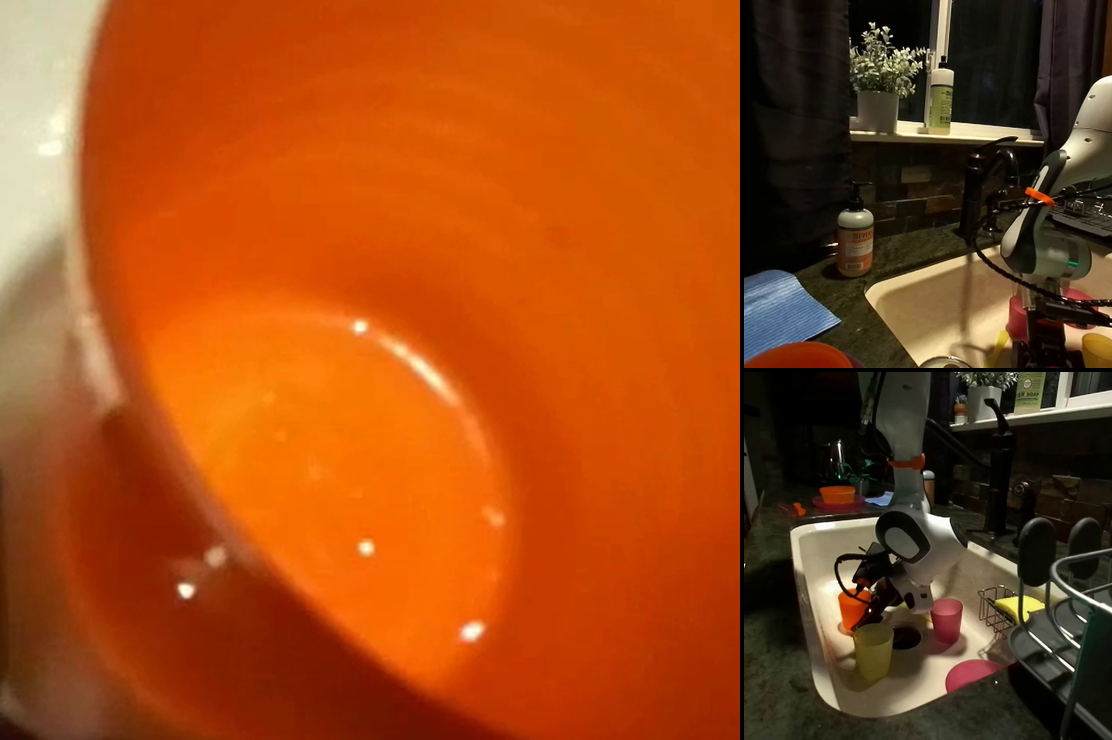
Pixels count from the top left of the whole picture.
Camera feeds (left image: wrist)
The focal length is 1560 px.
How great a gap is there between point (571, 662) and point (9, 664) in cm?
5.7

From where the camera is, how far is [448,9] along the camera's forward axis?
0.440 feet

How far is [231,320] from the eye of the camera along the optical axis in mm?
173

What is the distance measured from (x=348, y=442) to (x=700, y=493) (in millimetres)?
42

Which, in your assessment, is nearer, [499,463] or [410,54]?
[410,54]

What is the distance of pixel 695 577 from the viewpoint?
5.84 inches

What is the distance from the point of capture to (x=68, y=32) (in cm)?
18.7

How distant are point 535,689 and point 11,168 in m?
0.083

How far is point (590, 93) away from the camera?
140 mm

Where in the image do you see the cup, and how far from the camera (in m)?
(652,188), 0.145 m

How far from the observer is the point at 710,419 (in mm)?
149

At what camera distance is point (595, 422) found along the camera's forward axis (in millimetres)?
165

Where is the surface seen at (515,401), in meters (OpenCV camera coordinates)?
(0.015, 0.003, 0.176)

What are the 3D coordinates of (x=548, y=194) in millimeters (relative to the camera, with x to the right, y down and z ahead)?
(16, -17, 154)

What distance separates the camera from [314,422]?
17.6 cm

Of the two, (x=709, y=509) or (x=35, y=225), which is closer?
(x=709, y=509)

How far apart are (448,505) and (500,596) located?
1.2 centimetres

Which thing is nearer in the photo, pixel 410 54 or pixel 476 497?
pixel 410 54
